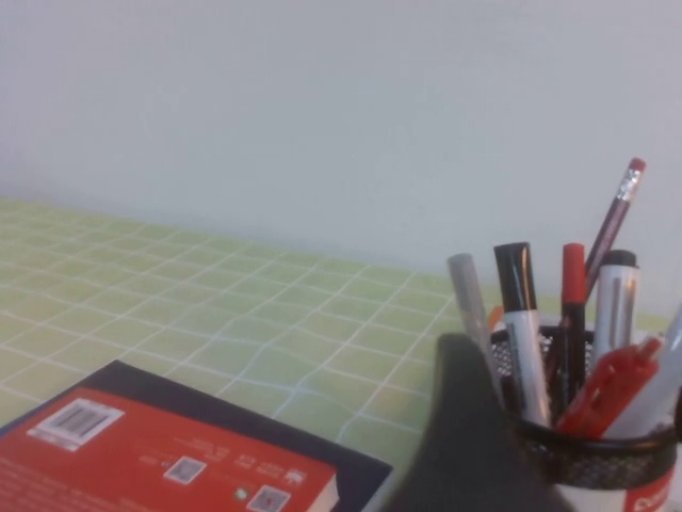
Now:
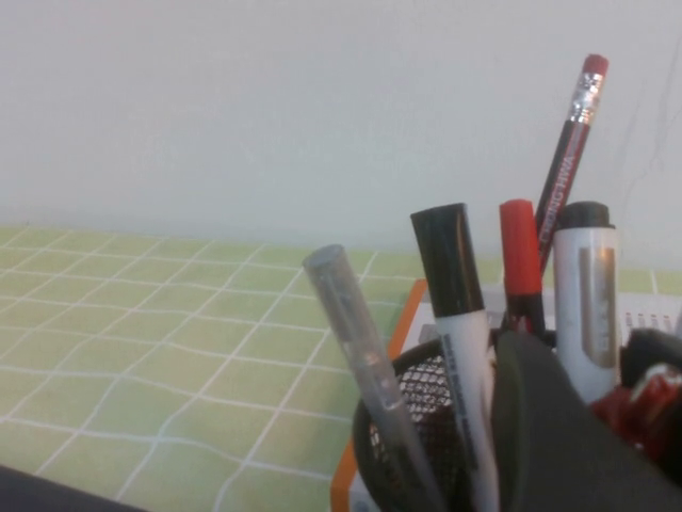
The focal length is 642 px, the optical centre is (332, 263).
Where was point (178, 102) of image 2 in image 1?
[320, 144]
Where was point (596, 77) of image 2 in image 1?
[636, 172]
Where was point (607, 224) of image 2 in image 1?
[634, 265]
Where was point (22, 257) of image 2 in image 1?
[179, 251]
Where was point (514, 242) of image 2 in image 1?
[572, 270]
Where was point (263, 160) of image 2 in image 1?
[381, 196]
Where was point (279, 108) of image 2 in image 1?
[400, 157]
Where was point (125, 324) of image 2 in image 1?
[263, 310]
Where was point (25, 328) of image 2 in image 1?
[188, 303]
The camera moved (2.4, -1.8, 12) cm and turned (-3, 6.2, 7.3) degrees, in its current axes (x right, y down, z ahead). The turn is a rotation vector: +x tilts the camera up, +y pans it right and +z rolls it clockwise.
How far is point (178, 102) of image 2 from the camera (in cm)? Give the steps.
In image 1: (320, 144)
Lens distortion: small
Corrected for the turn = (320, 144) rotated by (3, -6.2, -7.3) degrees = (232, 115)
Parallax in x = 232 − 178 = 54 px
Pixels from centre = 232 − 332 = -100 px
Depth = (focal length × move right − pixels from centre × move ahead) ÷ parallax = (642 × 2.4 − (-100) × 12) ÷ 54 = (1540.8 − (-1200)) ÷ 54 = 2740.8 ÷ 54 = 50.8 cm
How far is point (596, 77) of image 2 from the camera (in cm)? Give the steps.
In image 1: (636, 172)
Lens distortion: small
Corrected for the turn = (636, 172) rotated by (3, -6.2, -7.3) degrees = (542, 110)
Parallax in x = 542 − 596 = -54 px
Pixels from centre = 542 − 332 = 210 px
Depth = (focal length × move right − pixels from centre × move ahead) ÷ parallax = (642 × 2.4 − 210 × 12) ÷ (-54) = (1540.8 − 2520) ÷ (-54) = -979.2 ÷ (-54) = 18.1 cm
